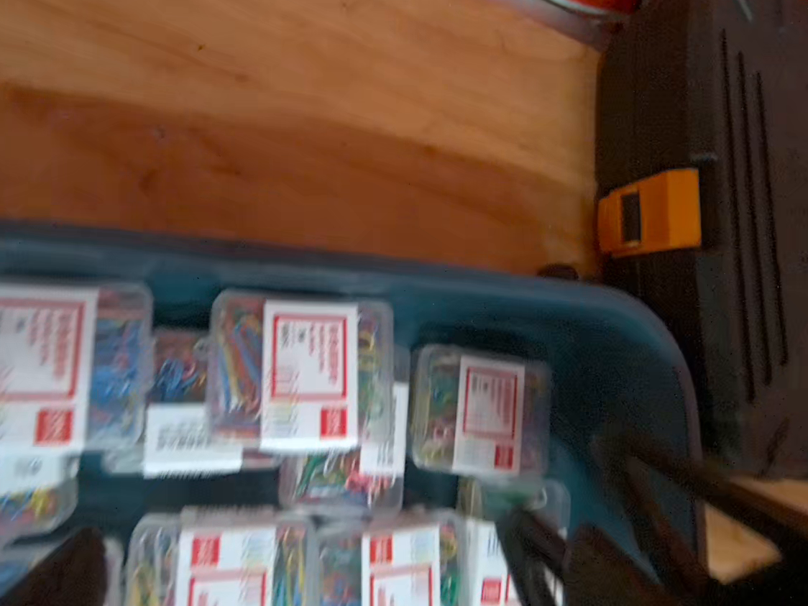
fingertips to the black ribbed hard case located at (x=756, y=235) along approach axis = 0.16 meters.
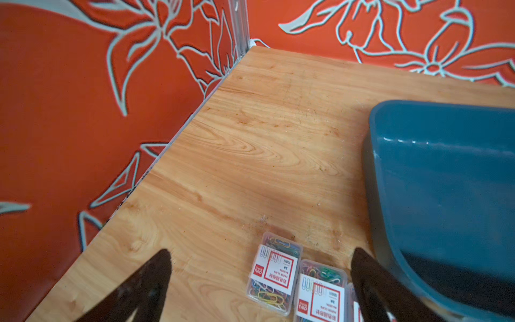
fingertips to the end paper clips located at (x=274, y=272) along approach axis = 0.06 meters.
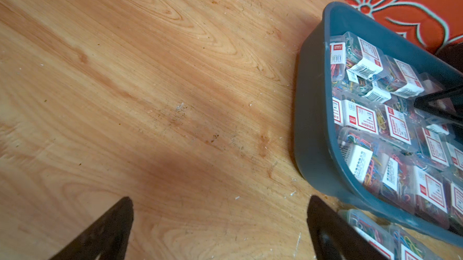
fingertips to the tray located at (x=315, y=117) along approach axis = 0.09 meters.
